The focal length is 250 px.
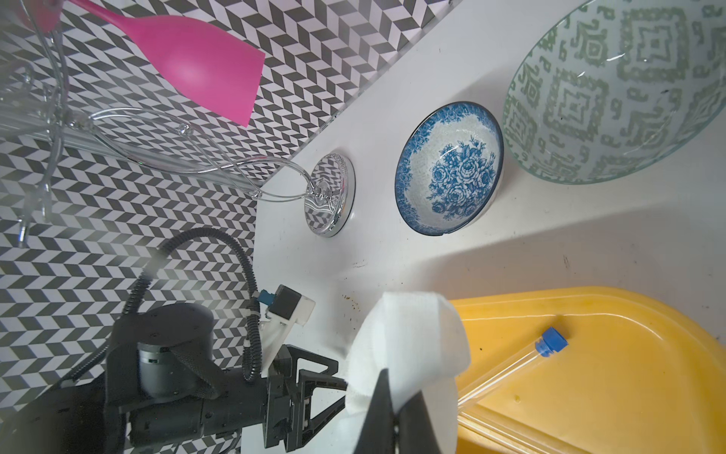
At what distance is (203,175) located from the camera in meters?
0.71

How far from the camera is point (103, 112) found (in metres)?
0.48

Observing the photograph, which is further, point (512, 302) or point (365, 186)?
point (365, 186)

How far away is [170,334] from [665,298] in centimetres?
37.4

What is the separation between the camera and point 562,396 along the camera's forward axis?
191 millimetres

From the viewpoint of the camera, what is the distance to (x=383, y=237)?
35.7 cm

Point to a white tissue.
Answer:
[408, 333]

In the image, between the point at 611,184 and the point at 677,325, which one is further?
the point at 611,184

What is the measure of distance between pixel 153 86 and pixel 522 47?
0.59 meters

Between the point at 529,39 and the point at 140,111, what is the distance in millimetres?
678

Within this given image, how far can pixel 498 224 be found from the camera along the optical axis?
0.809 feet

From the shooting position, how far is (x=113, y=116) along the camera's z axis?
503 mm

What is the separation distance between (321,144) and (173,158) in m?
0.42

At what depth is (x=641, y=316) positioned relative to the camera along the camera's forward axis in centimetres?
16.7

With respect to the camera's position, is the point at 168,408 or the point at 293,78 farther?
the point at 293,78

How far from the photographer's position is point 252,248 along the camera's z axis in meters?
0.79

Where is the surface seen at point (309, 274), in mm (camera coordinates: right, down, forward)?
(-137, 67, 484)

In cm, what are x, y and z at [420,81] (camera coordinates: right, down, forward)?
(5.4, -20.0, 34.8)
